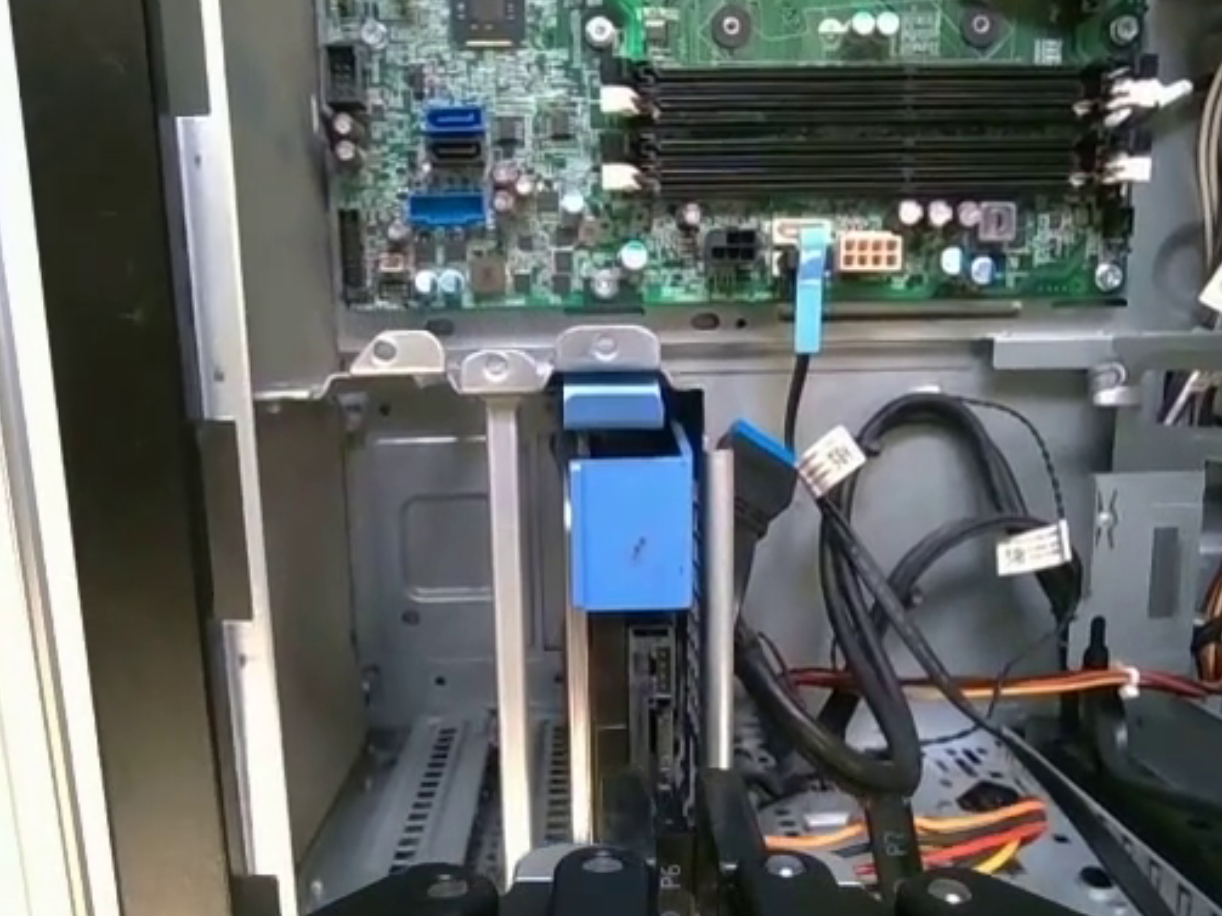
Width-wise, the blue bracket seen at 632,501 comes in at 2.1cm.
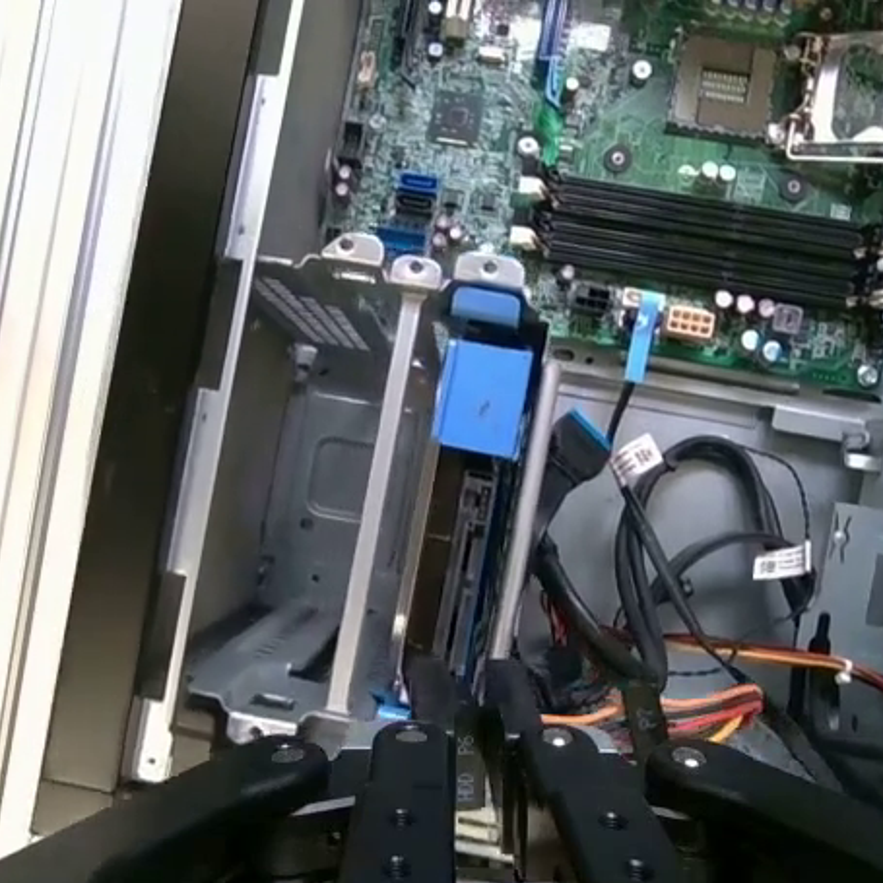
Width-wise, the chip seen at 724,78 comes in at 4.0cm.
